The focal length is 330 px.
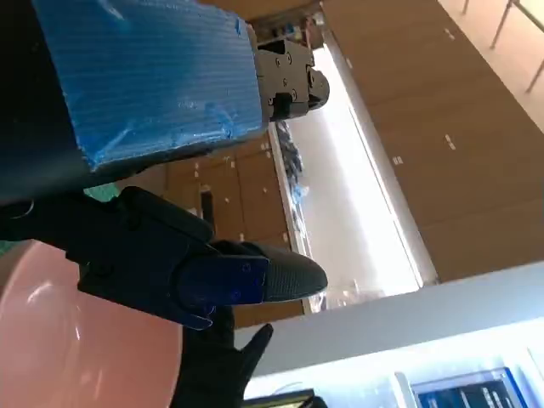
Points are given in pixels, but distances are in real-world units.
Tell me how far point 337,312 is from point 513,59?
2.826 meters

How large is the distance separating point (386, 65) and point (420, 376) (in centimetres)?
228.4

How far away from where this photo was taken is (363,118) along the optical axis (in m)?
2.459

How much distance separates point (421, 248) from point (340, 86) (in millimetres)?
1783

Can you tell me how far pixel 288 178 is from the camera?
2.580 m

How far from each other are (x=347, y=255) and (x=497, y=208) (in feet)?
2.922

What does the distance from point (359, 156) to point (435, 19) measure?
4.439 ft

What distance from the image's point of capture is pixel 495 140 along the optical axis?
79.38 inches

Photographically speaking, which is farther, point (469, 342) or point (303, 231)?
point (303, 231)

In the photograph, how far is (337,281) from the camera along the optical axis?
2.123m

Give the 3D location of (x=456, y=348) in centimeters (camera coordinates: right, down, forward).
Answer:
(55.3, 42.2, 98.2)

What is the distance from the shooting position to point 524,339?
0.967 m

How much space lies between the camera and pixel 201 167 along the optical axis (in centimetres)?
240.7

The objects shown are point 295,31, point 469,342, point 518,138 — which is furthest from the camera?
point 295,31

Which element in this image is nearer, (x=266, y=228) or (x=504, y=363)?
(x=504, y=363)

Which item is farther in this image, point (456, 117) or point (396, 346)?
point (456, 117)

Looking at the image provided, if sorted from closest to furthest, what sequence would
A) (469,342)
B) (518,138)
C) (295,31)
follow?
(469,342)
(518,138)
(295,31)

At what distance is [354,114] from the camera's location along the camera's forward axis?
8.474 feet

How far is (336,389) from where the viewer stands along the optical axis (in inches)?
45.11

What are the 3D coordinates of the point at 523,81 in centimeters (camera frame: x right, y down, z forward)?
(195.2, -96.7, 255.4)

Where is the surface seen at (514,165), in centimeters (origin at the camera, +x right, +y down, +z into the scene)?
(140.4, -23.5, 190.0)

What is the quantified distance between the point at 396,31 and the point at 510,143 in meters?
1.405

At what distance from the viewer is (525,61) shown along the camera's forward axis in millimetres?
2634
